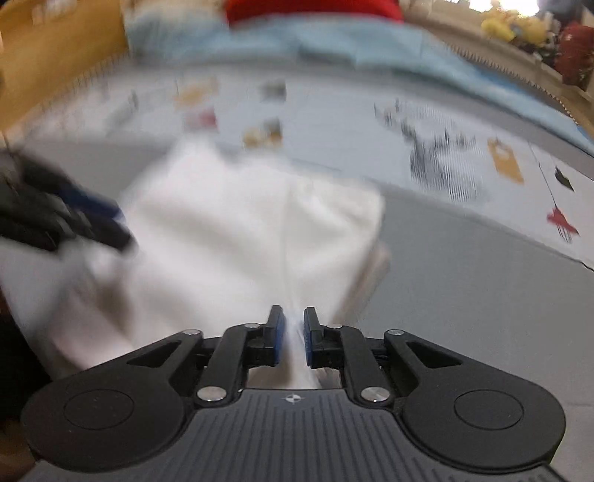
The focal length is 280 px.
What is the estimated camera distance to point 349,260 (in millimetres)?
172

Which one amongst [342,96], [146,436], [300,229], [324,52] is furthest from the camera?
[324,52]

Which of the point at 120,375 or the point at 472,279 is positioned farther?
the point at 472,279

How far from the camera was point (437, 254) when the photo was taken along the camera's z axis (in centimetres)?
25.1

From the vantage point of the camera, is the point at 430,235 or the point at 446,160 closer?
the point at 430,235

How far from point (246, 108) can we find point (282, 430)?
0.51 m

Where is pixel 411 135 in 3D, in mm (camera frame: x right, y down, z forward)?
(185, -180, 384)

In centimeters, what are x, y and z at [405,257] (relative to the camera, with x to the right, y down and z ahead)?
(10.6, 0.7, 25.1)

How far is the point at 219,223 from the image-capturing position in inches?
7.33

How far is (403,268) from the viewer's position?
24.3 centimetres

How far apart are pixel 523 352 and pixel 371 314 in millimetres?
163

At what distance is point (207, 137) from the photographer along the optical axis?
1.293 feet

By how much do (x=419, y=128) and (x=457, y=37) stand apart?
99.7 centimetres

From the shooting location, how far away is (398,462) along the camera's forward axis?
36 millimetres

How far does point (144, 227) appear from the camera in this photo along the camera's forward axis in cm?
19.8

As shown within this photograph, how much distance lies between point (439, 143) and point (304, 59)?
50.3cm

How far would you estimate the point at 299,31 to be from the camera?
2.067 feet

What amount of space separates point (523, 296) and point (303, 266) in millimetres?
242

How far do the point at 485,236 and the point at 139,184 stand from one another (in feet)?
1.45

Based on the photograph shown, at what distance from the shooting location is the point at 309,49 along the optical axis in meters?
0.63

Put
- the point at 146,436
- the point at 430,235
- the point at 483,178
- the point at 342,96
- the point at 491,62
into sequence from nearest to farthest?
the point at 146,436 → the point at 430,235 → the point at 483,178 → the point at 342,96 → the point at 491,62

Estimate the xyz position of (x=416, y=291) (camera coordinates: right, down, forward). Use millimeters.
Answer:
(108, 37, 229)

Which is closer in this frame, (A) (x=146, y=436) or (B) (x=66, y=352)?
(A) (x=146, y=436)
